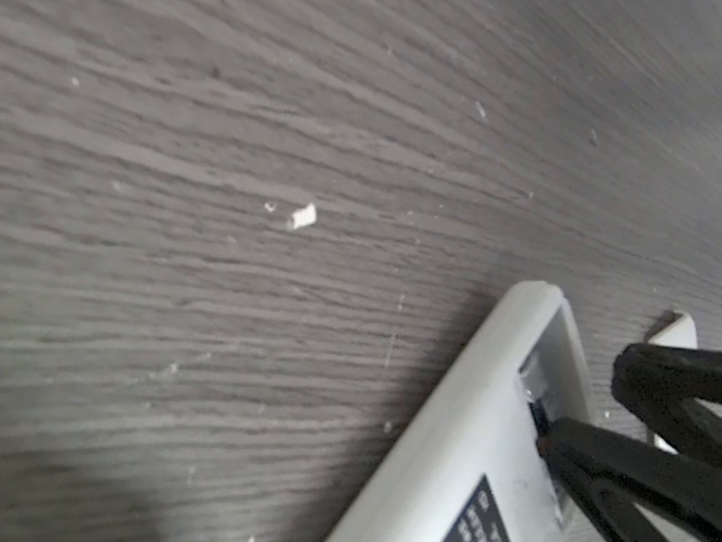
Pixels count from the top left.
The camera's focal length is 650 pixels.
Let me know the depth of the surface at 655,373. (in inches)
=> Roughly 6.9 in from the viewpoint.
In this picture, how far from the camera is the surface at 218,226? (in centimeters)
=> 10.1 cm or so.
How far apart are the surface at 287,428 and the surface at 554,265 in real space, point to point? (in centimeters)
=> That's roughly 10.3 cm.
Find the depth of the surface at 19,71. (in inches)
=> Roughly 3.0 in from the viewpoint.
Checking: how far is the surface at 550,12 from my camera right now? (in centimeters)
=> Depth: 18.1 cm.
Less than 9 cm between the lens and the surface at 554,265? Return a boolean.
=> False
